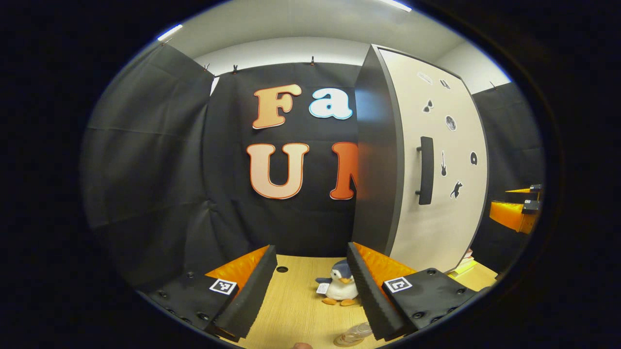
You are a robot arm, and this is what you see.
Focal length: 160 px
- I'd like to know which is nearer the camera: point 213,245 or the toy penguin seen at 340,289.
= toy penguin seen at 340,289
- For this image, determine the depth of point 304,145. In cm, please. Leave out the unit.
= 72.2
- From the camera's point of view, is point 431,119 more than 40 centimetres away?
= No.
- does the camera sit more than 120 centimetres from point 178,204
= No.
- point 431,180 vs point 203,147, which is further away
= point 203,147
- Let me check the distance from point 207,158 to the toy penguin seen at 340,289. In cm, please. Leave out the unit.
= 93.5
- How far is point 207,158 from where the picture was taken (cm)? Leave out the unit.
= 73.7
